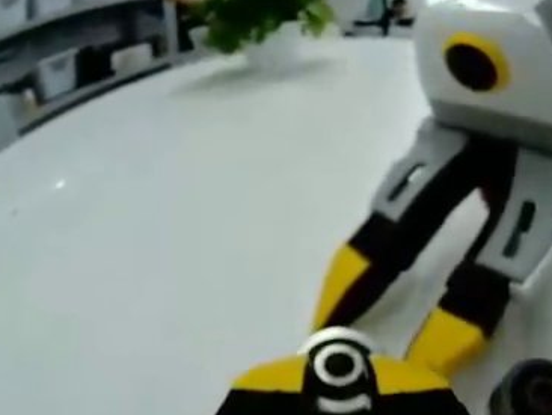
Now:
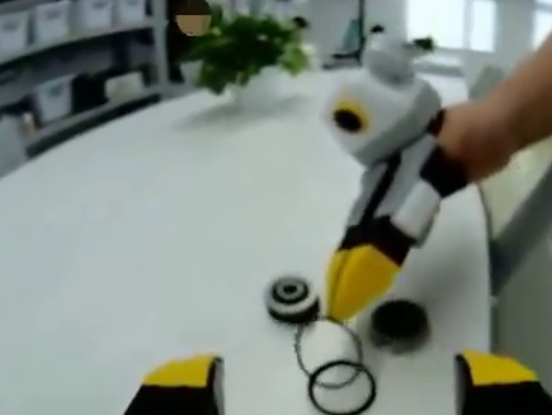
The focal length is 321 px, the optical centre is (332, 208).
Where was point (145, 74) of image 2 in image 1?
[154, 46]
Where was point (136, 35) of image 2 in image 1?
[144, 6]
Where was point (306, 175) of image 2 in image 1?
[347, 149]
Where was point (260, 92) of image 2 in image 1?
[278, 54]
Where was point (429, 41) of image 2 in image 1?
hidden
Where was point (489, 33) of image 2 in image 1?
hidden
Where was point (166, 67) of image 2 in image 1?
[177, 38]
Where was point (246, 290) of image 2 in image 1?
[269, 345]
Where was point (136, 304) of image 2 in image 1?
[97, 356]
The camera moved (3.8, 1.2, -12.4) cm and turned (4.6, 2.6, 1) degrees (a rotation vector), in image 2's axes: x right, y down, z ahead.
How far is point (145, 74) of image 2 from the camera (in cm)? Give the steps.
Same point in image 1: (154, 46)
Lens distortion: too large to triangulate
Depth ≈ 240.8 cm
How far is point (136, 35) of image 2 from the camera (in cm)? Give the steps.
Same point in image 1: (144, 6)
Lens distortion: too large to triangulate
Depth ≈ 217.5 cm
